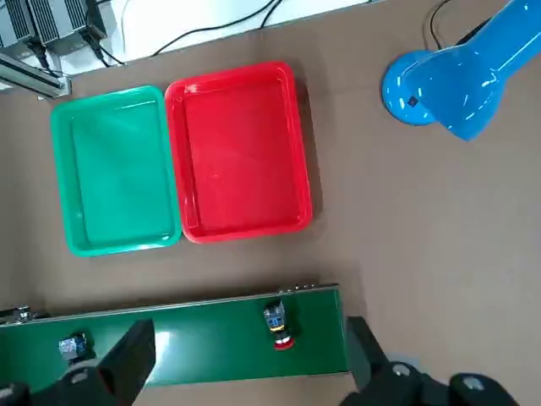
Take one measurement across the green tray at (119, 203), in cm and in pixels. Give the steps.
True size ≈ 32.6 cm
Edges: (104, 95), (125, 250)
Size in pixels = √((125 - 104)² + (250 - 95)²) = 156 px
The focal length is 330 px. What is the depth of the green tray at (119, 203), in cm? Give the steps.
Distance = focal length · true size / size in pixels = 330 · 32.6 / 156 = 69.0 cm
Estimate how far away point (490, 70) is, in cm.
31.2
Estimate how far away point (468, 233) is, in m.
0.617
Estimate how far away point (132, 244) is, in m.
0.683
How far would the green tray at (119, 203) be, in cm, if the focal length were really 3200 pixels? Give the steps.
Distance = focal length · true size / size in pixels = 3200 · 32.6 / 156 = 668.7 cm
